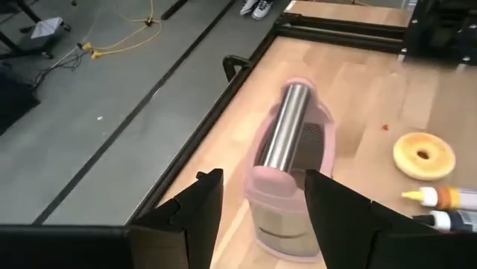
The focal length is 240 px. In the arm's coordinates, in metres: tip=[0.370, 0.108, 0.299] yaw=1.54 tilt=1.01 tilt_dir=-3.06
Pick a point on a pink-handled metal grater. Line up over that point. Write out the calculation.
Pink-handled metal grater: at (287, 161)
Where the gripper would land: below the picture
Error right in the picture: about 0.015 m
Error up in the picture: about 0.047 m
Picture right, in the arm's axes = (cos(yaw), sin(yaw)) = (cos(1.54), sin(1.54)) = (0.031, 1.000)
Picture up, in the arm's axes = (-sin(yaw), cos(yaw)) = (-1.000, 0.031)
Move = error right * picture right + error up * picture up = 0.015 * (0.031, 1.000) + 0.047 * (-1.000, 0.031) = (-0.047, 0.016) m
Goal = tip + move = (0.370, 0.108) + (-0.047, 0.016) = (0.323, 0.124) m
Length of the move = sqrt((-0.047)^2 + 0.016^2) = 0.050 m
Lined up before the move (within 0.02 m)? 0.050 >= 0.02, so no
